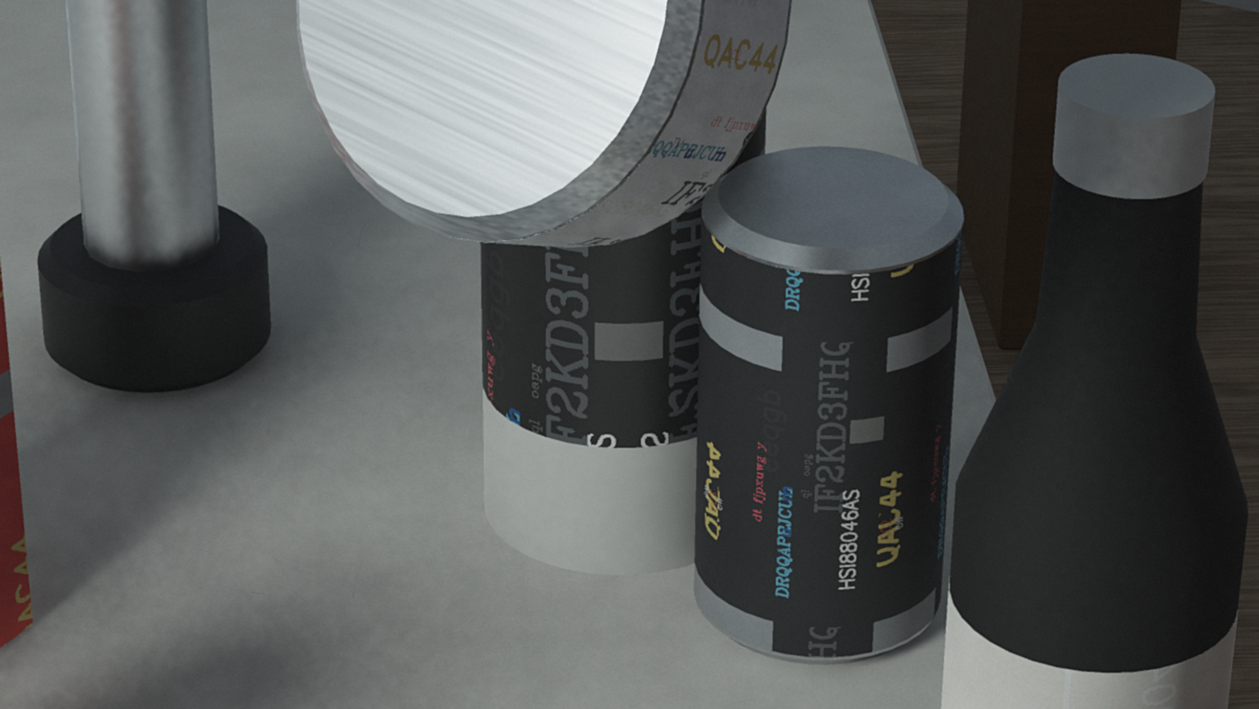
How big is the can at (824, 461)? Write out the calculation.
True size ≈ 13.4 cm
Edges: (819, 664), (834, 147)
Apparent size = √((834 - 819)² + (664 - 147)²) = 517 px
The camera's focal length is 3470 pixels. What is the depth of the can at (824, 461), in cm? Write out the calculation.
Depth = focal length · true size / apparent size = 3470 · 13.4 / 517 = 89.9 cm
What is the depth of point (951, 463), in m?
0.997
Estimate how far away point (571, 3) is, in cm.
56.6
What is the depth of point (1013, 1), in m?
2.728
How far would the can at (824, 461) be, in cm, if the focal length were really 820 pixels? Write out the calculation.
Depth = focal length · true size / apparent size = 820 · 13.4 / 517 = 21.3 cm
